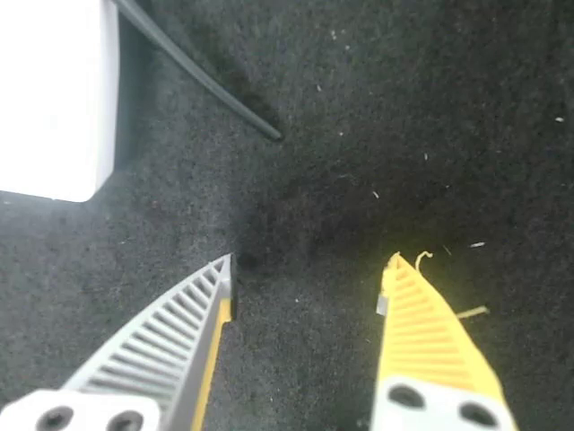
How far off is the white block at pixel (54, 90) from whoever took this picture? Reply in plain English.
The camera sees the white block at pixel (54, 90) at a depth of 9.4 cm.
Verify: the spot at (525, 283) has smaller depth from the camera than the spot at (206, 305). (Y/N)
N
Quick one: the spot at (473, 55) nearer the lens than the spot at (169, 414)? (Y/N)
N
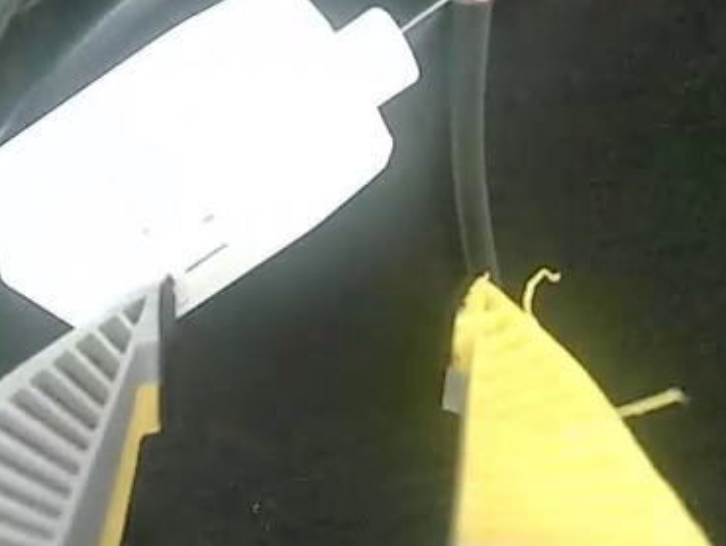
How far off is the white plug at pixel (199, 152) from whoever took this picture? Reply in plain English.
The camera sees the white plug at pixel (199, 152) at a depth of 10.9 cm.
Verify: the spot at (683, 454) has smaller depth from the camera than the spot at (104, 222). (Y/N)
N
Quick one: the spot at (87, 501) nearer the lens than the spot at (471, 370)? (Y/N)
Y
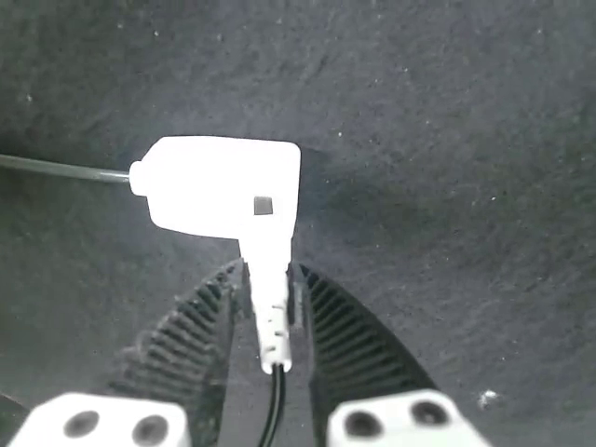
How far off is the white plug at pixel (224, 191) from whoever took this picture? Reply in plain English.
The camera sees the white plug at pixel (224, 191) at a depth of 12.9 cm.
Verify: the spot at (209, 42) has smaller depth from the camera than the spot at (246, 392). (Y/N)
Y
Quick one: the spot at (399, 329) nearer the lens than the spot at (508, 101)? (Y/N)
N
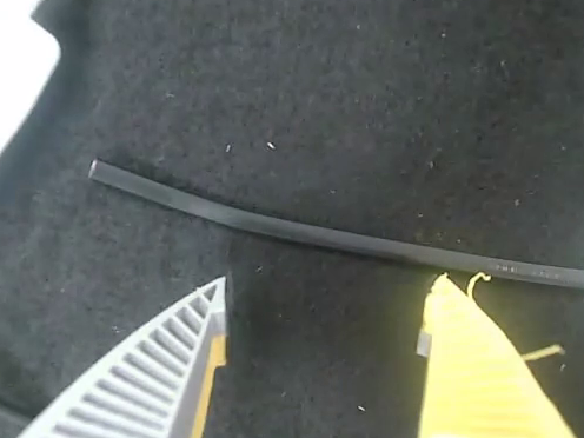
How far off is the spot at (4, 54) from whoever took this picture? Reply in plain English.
The camera sees the spot at (4, 54) at a depth of 10.7 cm.
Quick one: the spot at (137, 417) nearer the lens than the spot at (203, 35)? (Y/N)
Y
